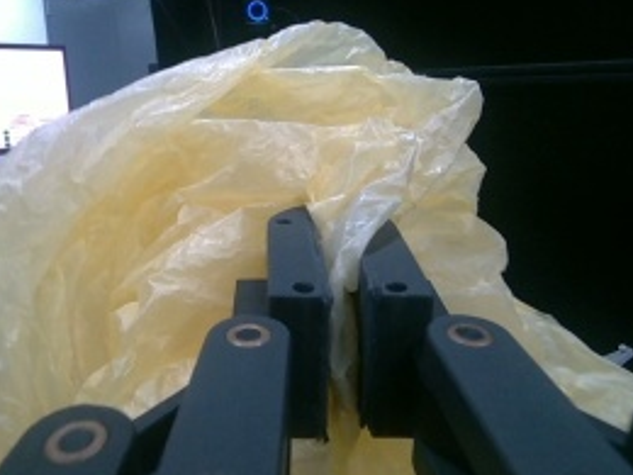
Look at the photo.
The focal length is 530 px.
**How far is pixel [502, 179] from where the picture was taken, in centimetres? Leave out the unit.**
117.4

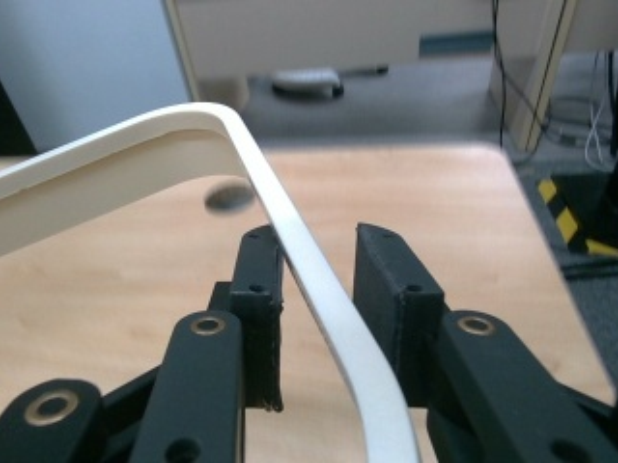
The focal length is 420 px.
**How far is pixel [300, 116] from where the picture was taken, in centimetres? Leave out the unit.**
184.6

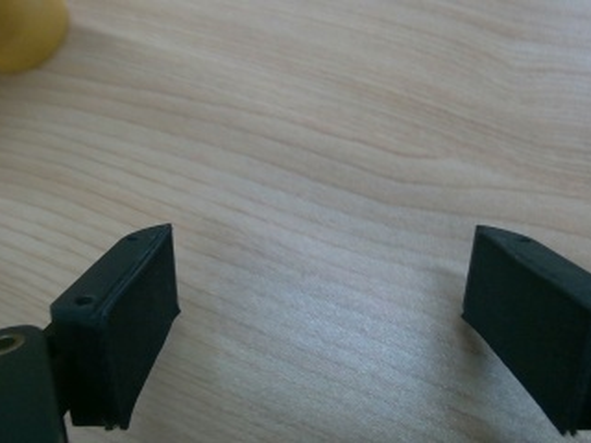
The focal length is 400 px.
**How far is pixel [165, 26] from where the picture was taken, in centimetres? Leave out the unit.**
16.7

